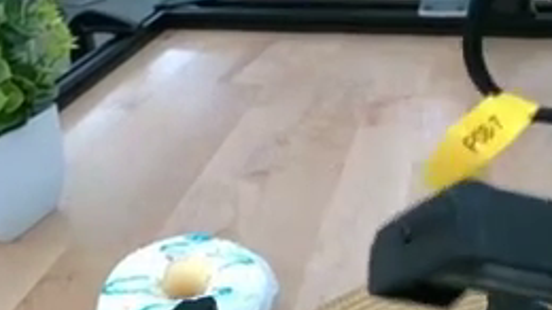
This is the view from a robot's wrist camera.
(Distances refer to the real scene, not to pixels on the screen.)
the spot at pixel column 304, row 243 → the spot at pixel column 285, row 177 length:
8.1 cm
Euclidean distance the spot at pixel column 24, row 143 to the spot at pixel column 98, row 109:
19.8 cm
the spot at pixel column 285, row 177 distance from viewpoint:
47.2 cm
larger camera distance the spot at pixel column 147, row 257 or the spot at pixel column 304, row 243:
the spot at pixel column 304, row 243
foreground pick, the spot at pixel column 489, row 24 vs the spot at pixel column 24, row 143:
the spot at pixel column 24, row 143
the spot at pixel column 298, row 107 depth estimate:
57.6 cm
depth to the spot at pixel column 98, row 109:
59.4 cm
